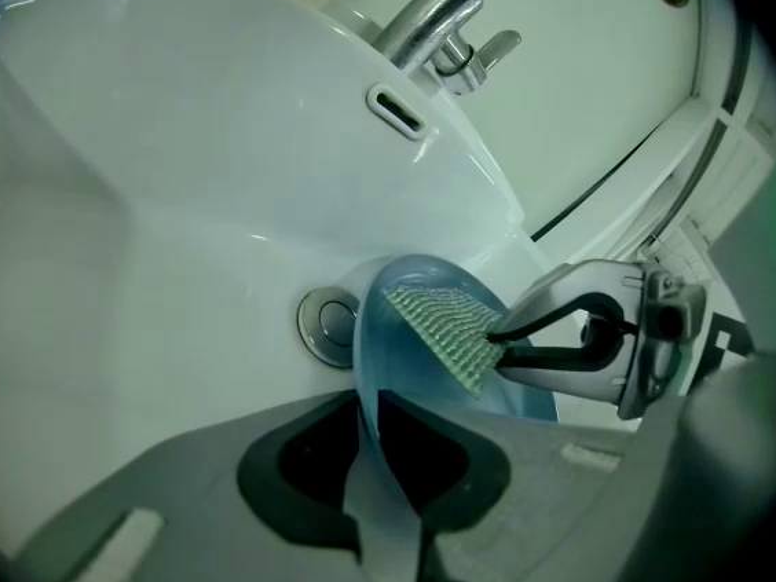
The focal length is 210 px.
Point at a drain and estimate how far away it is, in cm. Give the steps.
Location: (326, 311)
Edges: (321, 361), (330, 287)
Span in the image = sqrt((330 - 321)^2 + (361 - 287)^2) = 75 px
Real span ≈ 4.8 cm
Depth = focal length * real span / span in the image = 210 * 4.8 / 75 = 13.4 cm
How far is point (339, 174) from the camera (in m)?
0.130
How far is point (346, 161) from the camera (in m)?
0.126
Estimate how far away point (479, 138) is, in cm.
23.0
